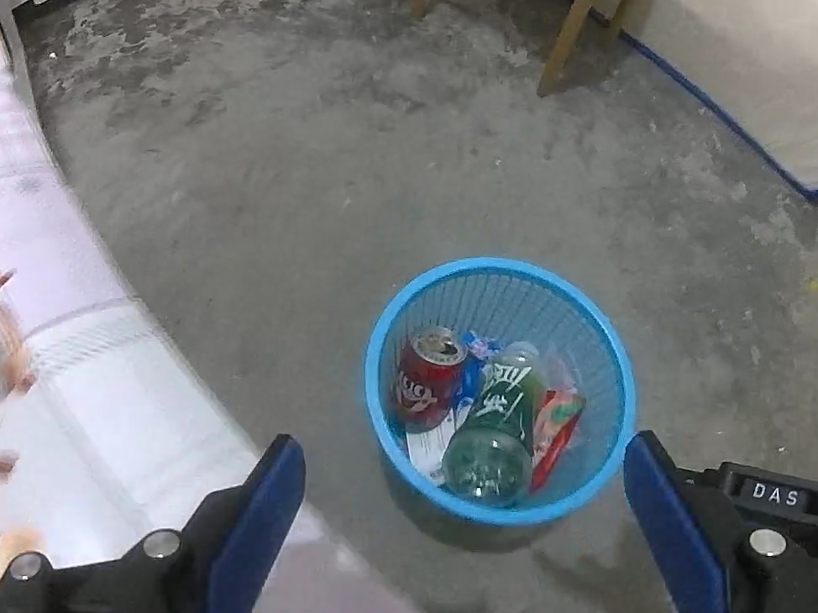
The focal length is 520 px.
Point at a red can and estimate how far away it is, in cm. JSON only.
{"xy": [432, 357], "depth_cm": 50.0}
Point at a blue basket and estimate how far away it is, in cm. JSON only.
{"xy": [507, 301], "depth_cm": 53.3}
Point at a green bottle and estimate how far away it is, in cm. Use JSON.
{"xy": [489, 456], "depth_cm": 39.9}
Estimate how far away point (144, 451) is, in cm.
13.8
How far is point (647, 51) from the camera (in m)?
1.140
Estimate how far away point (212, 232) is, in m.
0.682
